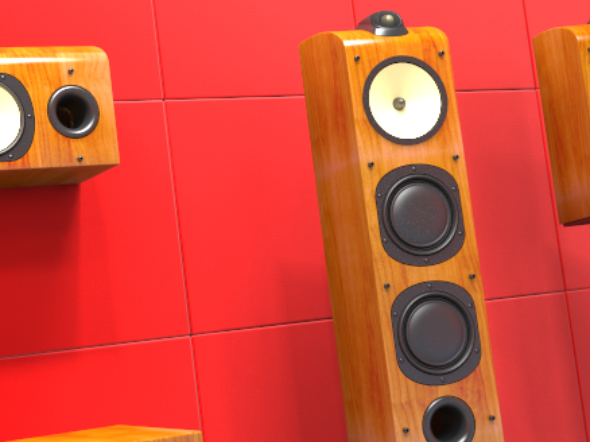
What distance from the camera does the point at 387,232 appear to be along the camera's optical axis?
2121 mm

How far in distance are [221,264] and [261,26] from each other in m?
0.55

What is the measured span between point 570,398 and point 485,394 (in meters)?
0.86

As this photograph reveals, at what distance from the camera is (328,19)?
8.99 ft

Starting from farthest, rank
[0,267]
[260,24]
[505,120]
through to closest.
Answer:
[505,120] → [260,24] → [0,267]

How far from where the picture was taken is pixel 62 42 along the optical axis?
7.93 ft

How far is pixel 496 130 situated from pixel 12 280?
4.12 ft

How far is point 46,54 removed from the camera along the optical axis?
2.17 metres

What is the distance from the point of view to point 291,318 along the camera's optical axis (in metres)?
2.60

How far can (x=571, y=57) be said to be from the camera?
2.44 metres

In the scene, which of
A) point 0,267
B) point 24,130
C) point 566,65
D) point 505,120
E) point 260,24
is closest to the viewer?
point 24,130

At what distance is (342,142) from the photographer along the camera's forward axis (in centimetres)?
218

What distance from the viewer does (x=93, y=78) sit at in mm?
2195

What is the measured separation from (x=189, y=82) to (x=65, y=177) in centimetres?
41

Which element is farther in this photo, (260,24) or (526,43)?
(526,43)

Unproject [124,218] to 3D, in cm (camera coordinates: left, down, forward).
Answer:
(35, 0, 244)

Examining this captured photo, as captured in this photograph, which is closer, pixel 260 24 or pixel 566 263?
pixel 260 24

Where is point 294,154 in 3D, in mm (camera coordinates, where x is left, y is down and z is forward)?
(3, -148, 2652)

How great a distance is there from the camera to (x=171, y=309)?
2460mm

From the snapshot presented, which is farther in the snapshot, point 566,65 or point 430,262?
point 566,65

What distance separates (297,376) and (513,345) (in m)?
0.59

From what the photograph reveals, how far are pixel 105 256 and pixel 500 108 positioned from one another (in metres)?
1.09

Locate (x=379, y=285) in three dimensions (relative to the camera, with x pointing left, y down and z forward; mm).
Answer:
(-145, 111, 2105)
